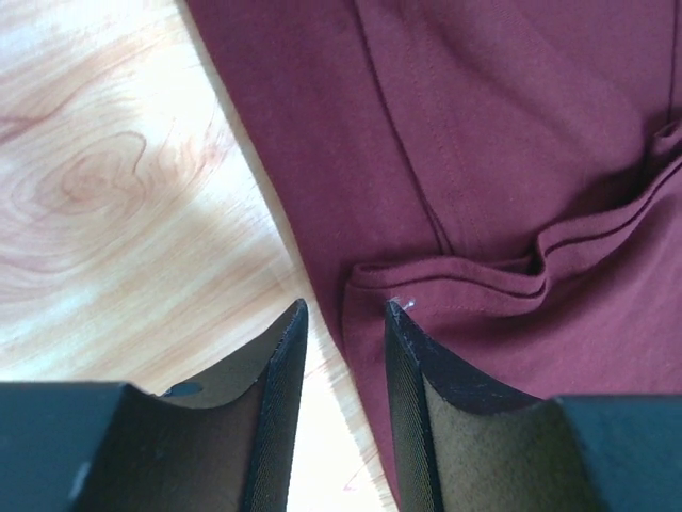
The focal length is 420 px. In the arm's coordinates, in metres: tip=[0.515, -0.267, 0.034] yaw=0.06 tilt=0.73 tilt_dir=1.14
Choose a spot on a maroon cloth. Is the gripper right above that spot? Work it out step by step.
Maroon cloth: at (470, 165)
Where the gripper would land: (331, 304)
Gap right in the image ~ 0.059 m
Gap up in the image ~ 0.053 m
Image right, in the arm's axes = (cos(yaw), sin(yaw)) = (cos(0.06), sin(0.06)) = (0.998, 0.060)
Image up, in the arm's axes = (-sin(yaw), cos(yaw)) = (-0.060, 0.998)
Move = gap right * image right + gap up * image up = 0.059 * (0.998, 0.060) + 0.053 * (-0.060, 0.998) = (0.056, 0.056) m
Goal = tip + move = (0.515, -0.267) + (0.056, 0.056) = (0.571, -0.211) m
Length of the move = sqrt(0.056**2 + 0.056**2) = 0.079 m
Lined up (within 0.02 m)? 0.079 >= 0.02, so no
